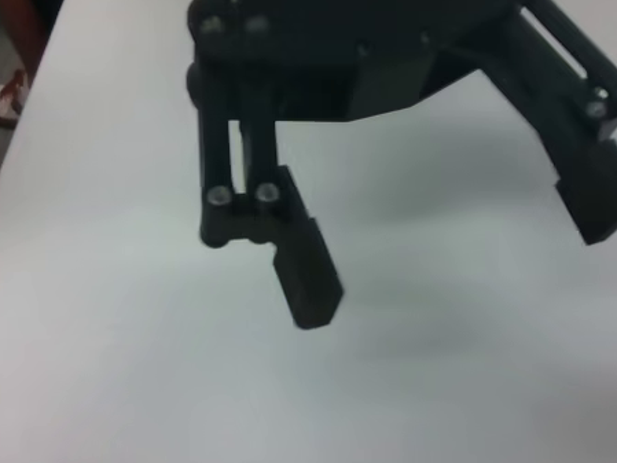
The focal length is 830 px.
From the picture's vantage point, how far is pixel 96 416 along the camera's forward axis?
0.919 ft

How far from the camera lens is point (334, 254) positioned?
32.1 centimetres

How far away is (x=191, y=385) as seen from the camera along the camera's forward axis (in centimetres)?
28.5

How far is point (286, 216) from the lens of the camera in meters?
0.19

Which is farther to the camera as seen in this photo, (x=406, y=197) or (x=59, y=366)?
(x=406, y=197)

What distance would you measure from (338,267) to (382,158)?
0.211 feet

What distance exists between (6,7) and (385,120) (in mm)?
1202

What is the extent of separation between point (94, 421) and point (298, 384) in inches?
2.73

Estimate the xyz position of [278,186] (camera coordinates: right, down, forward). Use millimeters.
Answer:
(-7, -10, 185)

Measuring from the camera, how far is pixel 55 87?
0.42 m

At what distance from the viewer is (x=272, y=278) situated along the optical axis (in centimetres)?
31.6

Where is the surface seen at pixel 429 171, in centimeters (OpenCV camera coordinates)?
(5.1, -2.5, 34.9)

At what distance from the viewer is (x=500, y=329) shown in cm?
28.7

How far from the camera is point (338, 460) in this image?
258 millimetres

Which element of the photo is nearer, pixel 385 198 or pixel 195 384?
pixel 195 384

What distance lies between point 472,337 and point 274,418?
0.07 meters

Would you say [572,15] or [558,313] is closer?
[558,313]

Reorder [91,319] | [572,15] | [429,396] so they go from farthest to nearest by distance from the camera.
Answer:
[572,15], [91,319], [429,396]

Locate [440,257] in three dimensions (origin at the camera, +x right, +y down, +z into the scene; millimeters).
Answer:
(50, 10, 314)

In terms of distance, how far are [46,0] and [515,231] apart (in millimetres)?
1229

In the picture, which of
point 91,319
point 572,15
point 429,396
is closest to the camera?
point 429,396

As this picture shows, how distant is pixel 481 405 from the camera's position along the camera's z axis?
0.27m
